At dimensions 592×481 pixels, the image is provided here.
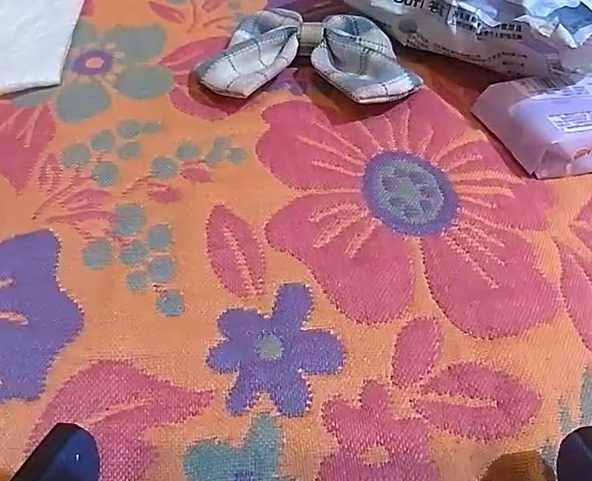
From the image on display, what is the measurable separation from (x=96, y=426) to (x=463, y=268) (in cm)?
10.5

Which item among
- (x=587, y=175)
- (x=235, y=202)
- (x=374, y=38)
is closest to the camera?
(x=235, y=202)

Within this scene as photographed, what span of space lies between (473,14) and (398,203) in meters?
0.08

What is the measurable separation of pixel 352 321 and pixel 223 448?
0.150 ft

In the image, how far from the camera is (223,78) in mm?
190

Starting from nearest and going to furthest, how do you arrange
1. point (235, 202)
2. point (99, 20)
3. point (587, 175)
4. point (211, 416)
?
1. point (211, 416)
2. point (235, 202)
3. point (587, 175)
4. point (99, 20)

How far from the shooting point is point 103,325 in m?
0.13

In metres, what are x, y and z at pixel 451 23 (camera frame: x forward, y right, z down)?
(0.191, 0.057, -0.082)

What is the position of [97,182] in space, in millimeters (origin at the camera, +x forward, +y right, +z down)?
(165, -62, -18)

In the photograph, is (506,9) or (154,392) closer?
(154,392)

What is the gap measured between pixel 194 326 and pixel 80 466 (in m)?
0.05

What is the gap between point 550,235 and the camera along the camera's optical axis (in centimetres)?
16.2

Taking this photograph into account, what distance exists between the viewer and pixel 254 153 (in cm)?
17.8

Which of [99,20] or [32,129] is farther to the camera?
[99,20]

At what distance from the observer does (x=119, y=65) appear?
209 millimetres

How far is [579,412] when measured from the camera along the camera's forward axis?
122 mm

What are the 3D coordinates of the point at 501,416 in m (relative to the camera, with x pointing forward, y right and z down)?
(0.122, 0.049, 0.042)

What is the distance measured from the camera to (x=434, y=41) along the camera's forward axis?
20.2 cm

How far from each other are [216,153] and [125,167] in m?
0.03

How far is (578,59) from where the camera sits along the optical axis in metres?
0.17

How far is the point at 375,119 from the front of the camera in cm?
19.4

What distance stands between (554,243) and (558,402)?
0.184ft

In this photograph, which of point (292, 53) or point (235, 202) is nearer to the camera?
point (235, 202)
